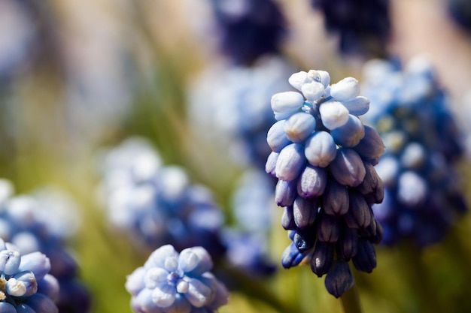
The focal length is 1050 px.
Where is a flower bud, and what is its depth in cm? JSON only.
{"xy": [370, 145], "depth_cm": 14.7}
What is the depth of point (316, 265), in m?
0.147
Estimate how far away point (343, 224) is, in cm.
14.9
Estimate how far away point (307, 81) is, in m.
0.148
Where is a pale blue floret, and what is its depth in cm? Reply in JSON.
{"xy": [290, 162], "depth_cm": 14.4}
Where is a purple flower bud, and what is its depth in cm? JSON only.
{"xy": [372, 185], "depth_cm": 14.6}
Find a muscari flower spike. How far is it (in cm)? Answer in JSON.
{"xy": [326, 176], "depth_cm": 14.6}
